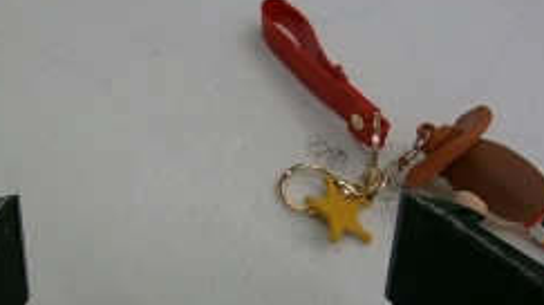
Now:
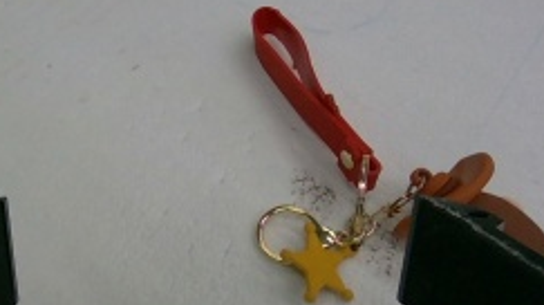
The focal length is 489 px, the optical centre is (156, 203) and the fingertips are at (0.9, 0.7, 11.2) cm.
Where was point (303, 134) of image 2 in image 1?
[314, 106]
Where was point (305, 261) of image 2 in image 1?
[327, 207]
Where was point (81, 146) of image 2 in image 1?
[109, 121]
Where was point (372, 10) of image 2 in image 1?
[368, 0]
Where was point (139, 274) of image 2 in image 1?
[173, 227]
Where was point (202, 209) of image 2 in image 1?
[226, 170]
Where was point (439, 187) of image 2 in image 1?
[443, 137]
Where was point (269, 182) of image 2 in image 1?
[287, 146]
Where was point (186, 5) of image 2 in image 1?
[198, 1]
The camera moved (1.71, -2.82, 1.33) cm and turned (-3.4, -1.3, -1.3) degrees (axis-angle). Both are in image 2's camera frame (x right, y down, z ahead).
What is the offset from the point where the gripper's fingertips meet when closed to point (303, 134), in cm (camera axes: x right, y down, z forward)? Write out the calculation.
Match in image 1: (314, 106)
Lens distortion: small
Without the rotation = (314, 106) rotated by (3.4, 1.3, 1.3) degrees = (331, 78)
Disparity in y = 78 - 134 = -56 px
Pixels from centre = 78 - 203 = -125 px
Depth = (focal length * move down - pixels from centre * move ahead) / disparity = (489 * (-2.82) - (-125) * 1.33) / (-56) = (-1378.98 - (-166.25)) / (-56) = -1212.73 / (-56) = 21.7 cm
Right of the camera = (x - centre x) * depth / focal length = (303 - 156) * 21.7 / 489 = 6.5 cm
Down from the camera = (y - centre y) * depth / focal length = (134 - 203) * 21.7 / 489 = -3.1 cm
From the fingertips = (right, down, depth) - fingertips = (6.5, -3.1, 21.7) - (0.9, 0.7, 11.2) = (5.6, -3.8, 10.5) cm
Between the fingers? no
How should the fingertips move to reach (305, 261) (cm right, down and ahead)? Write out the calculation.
Match in image 1: (327, 207)
Lens distortion: small
Without the rotation = (327, 207) rotated by (3.4, 1.3, 1.3) degrees = (340, 182)
Disparity in y = 182 - 261 = -79 px
Pixels from centre = 182 - 203 = -21 px
Depth = (focal length * move down - pixels from centre * move ahead) / disparity = (489 * (-2.82) - (-21) * 1.33) / (-79) = (-1378.98 - (-27.93)) / (-79) = -1351.05 / (-79) = 17.1 cm
Right of the camera = (x - centre x) * depth / focal length = (305 - 156) * 17.1 / 489 = 5.2 cm
Down from the camera = (y - centre y) * depth / focal length = (261 - 203) * 17.1 / 489 = 2.0 cm
From the fingertips = (right, down, depth) - fingertips = (5.2, 2.0, 17.1) - (0.9, 0.7, 11.2) = (4.3, 1.3, 5.9) cm
Between the fingers? no
